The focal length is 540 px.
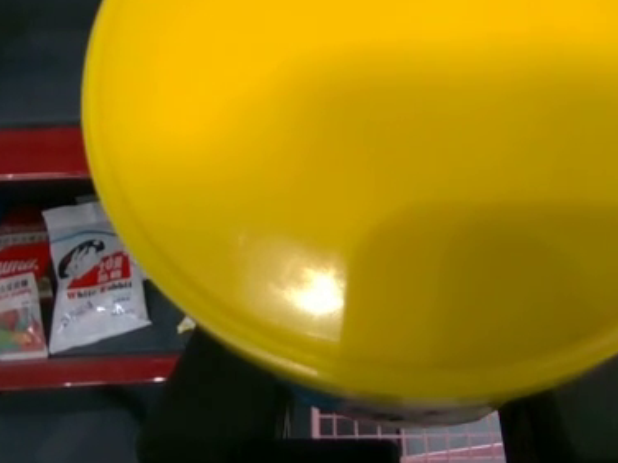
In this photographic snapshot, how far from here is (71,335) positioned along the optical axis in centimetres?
75.6

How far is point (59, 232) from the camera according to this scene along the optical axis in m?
0.81

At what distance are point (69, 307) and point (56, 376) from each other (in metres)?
0.10

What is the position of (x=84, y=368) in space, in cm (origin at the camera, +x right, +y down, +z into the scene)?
(-30.3, 18.7, 76.1)

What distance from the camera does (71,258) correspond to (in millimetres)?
788

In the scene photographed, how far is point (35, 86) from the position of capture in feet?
1.47

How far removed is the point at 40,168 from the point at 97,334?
38.6 cm

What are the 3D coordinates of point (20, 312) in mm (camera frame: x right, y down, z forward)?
(-393, 111, 769)

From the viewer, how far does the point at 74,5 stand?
0.53 m

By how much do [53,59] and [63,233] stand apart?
394 millimetres

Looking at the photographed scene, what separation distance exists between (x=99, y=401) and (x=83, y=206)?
479 mm

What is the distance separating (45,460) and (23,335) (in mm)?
436

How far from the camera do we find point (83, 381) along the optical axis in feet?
2.53

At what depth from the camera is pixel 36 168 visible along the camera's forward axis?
42.9cm

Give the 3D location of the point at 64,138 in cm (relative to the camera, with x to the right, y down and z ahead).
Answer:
(-18.4, -7.1, 41.8)

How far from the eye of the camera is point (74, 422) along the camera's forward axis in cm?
109.6

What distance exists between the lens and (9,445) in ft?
3.57
